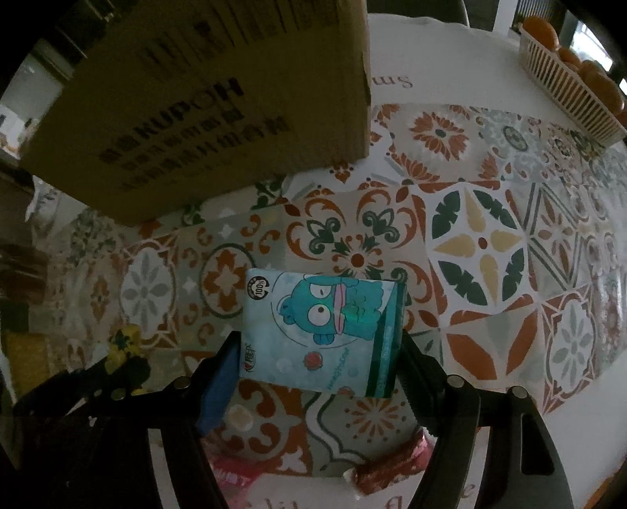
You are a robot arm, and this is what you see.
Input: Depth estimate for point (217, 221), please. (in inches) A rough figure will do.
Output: 7 inches.
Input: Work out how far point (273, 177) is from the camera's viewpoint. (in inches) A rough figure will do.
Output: Roughly 7 inches from the viewpoint.
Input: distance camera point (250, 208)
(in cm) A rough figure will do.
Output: 17 centimetres from the camera.
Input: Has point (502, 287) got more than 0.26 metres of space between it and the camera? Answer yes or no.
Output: no
